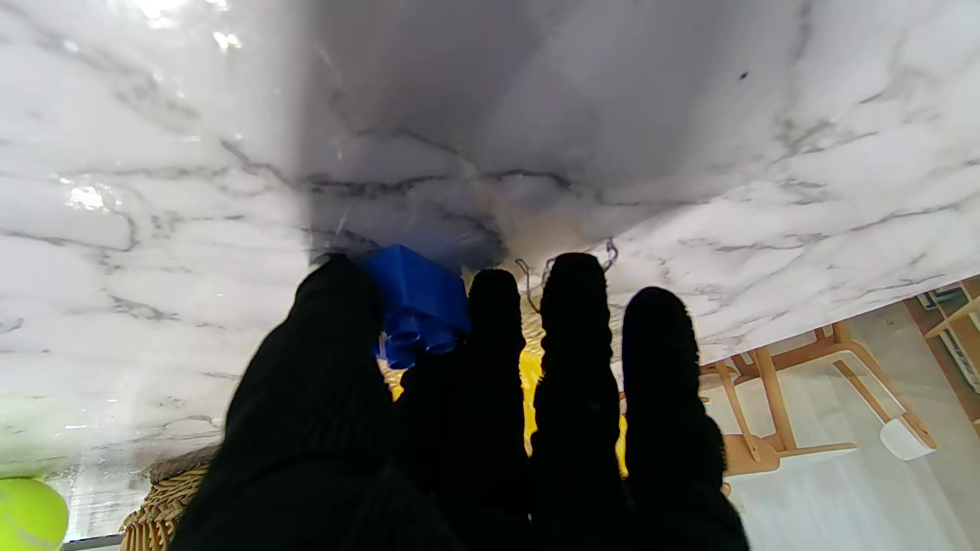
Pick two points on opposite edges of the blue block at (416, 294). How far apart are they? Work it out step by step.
Real size ~ 2.9 cm
Edges: (411, 250), (424, 350)
Size in the image = sqrt((424 - 411)**2 + (350 - 250)**2) = 101 px
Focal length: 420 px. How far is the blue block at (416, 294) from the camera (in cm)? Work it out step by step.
Distance from the camera = focal length * real size / size in the image = 420 * 2.9 / 101 = 12.1 cm
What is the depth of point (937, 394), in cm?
53.0
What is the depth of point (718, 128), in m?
0.098
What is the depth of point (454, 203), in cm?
10.4
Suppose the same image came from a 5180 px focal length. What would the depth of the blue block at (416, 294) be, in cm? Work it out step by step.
Distance from the camera = focal length * real size / size in the image = 5180 * 2.9 / 101 = 148.7 cm
